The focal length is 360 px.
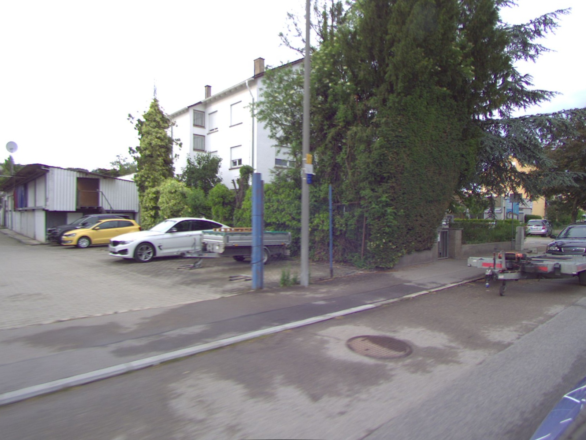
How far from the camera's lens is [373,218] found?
10.6 meters

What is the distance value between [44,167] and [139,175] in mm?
5773

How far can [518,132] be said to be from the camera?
42.6ft

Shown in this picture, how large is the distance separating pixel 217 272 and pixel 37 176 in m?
23.7

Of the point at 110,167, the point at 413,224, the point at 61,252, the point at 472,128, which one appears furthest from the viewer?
the point at 110,167

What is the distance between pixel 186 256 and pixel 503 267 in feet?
26.6

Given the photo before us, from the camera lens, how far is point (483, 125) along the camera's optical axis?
1545 cm

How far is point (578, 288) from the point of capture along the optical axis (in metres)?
8.06

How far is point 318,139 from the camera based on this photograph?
39.1 ft

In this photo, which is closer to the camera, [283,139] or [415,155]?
[415,155]

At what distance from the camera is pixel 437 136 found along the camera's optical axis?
10.7 meters

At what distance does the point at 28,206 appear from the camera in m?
29.0

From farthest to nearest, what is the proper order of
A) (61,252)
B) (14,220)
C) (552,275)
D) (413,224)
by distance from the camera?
(14,220) → (61,252) → (413,224) → (552,275)

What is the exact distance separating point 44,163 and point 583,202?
148ft

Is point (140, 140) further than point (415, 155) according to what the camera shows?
Yes

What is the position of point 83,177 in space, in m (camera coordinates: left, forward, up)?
(13.70, 23.44, 2.70)

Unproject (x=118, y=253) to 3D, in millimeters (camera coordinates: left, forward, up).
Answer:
(5808, 11990, -1090)

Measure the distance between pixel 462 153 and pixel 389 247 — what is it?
436cm

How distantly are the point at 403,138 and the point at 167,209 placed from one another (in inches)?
555

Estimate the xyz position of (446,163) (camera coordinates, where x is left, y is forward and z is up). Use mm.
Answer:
(-4675, 11201, 1659)

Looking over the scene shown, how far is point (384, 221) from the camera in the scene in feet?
33.1

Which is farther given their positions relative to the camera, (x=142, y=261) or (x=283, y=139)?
(x=283, y=139)

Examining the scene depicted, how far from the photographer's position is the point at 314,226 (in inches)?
492
